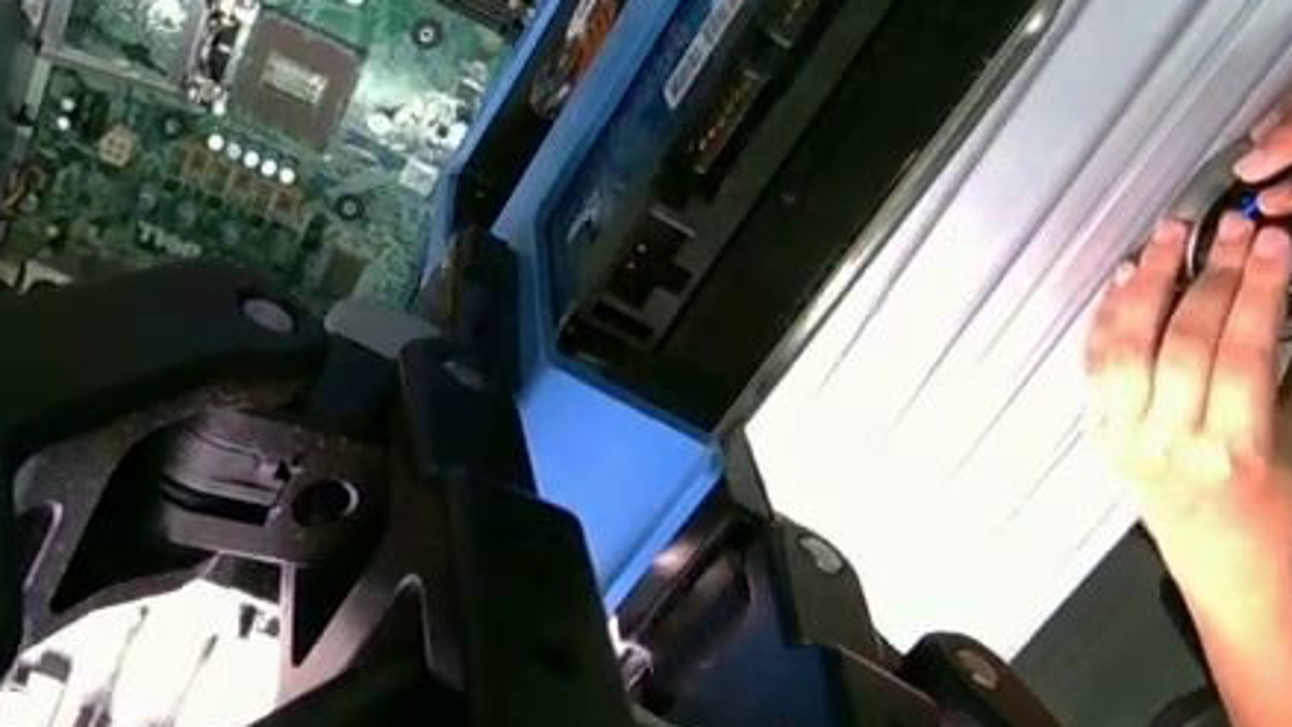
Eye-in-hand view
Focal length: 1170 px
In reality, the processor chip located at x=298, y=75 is 4.0 cm wide.
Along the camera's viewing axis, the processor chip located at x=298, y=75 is 43.7 cm out.
